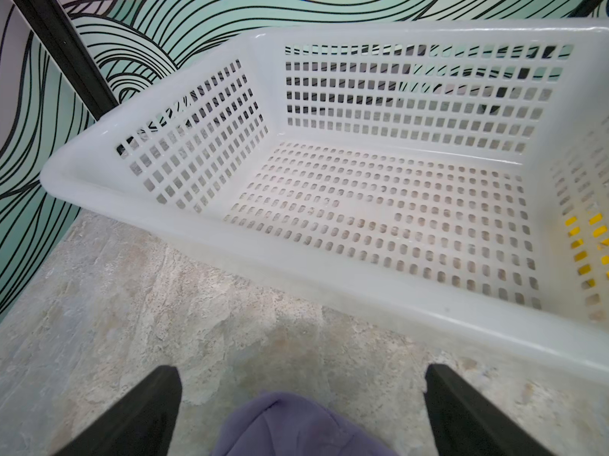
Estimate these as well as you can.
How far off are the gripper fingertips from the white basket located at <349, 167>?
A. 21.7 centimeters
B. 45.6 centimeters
A
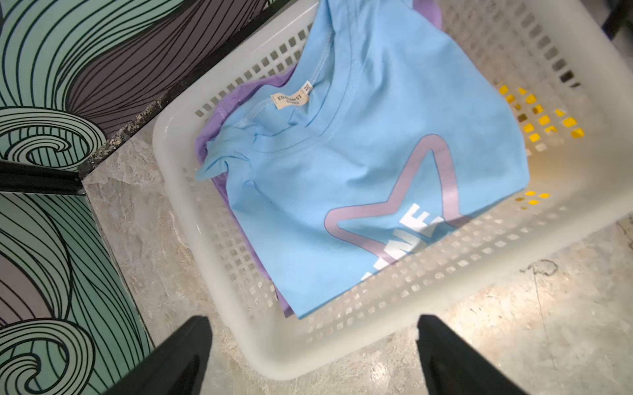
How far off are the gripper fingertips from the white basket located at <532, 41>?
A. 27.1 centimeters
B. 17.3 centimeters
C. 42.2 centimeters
A
